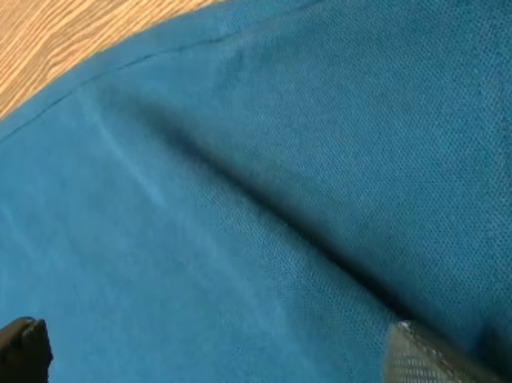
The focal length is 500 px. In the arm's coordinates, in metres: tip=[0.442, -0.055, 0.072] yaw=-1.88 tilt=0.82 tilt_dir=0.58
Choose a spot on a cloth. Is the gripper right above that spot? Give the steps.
Cloth: pixel (320, 166)
Going straight down, the gripper lands at: (362, 290)
Error right in the picture ≈ -0.020 m
Error up in the picture ≈ 0.037 m
Picture right, in the arm's axes = (cos(yaw), sin(yaw)) = (cos(-1.88), sin(-1.88)) = (-0.304, -0.953)
Picture up, in the arm's axes = (-sin(yaw), cos(yaw)) = (0.953, -0.304)
Move = error right × picture right + error up × picture up = -0.020 × (-0.304, -0.953) + 0.037 × (0.953, -0.304) = (0.041, 0.008) m
Goal = tip + move = (0.442, -0.055) + (0.041, 0.008) = (0.483, -0.047) m
Distance to move = √(0.041² + 0.008²) = 0.042 m
Lined up (within 0.02 m)? 0.042 ≥ 0.02, so no
